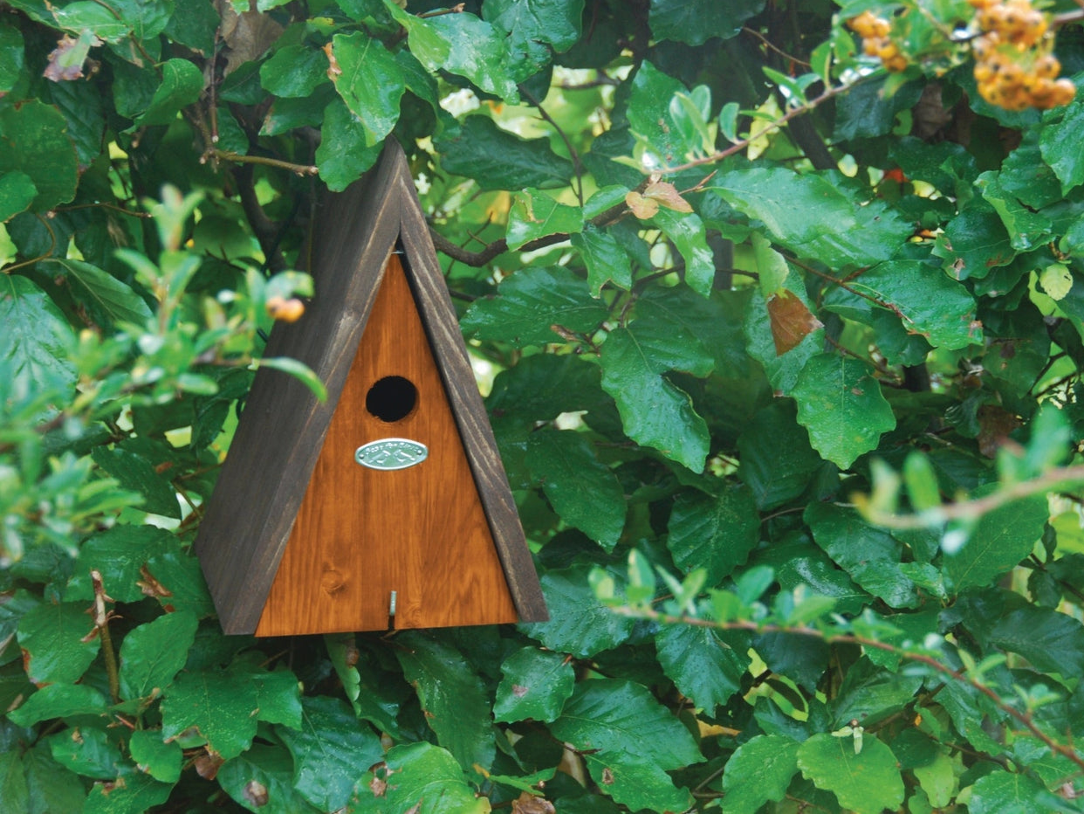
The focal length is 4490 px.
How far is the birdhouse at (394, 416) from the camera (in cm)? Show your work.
Edges: (391, 139), (540, 622)
Physical span ≈ 29.8 cm
Apparent span = √((540 - 391)² + (622 - 139)²) = 505 px
Depth = focal length · physical span / apparent span = 4490 · 29.8 / 505 = 265.0 cm
